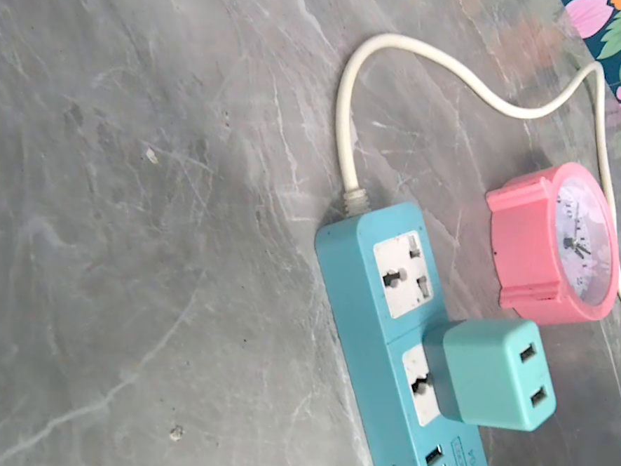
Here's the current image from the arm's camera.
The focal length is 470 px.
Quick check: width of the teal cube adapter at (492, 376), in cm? roughly 4.3 cm
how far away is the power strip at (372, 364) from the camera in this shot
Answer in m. It's about 0.224 m away.
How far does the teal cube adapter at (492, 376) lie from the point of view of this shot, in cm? The camera is 20.5 cm from the teal cube adapter at (492, 376).
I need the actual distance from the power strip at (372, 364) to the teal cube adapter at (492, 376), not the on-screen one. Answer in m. Just about 0.053 m.
